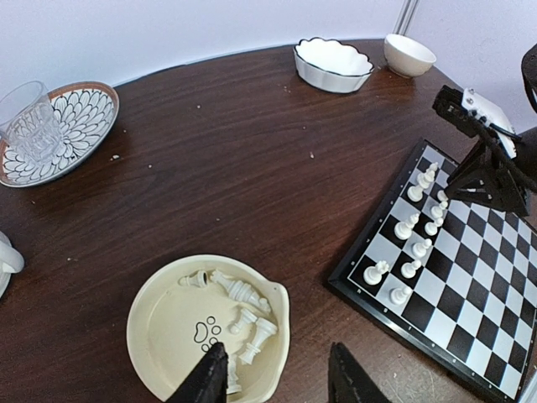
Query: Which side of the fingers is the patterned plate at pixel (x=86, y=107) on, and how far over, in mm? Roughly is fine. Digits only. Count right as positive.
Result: -295
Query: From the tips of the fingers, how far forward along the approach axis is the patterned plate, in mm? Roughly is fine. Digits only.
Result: 315
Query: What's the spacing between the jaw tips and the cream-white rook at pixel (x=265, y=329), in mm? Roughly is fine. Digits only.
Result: 127
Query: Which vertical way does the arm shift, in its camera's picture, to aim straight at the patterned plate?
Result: up
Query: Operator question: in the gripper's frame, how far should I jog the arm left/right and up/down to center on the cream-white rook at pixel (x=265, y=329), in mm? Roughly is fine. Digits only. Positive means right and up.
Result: -10, -88
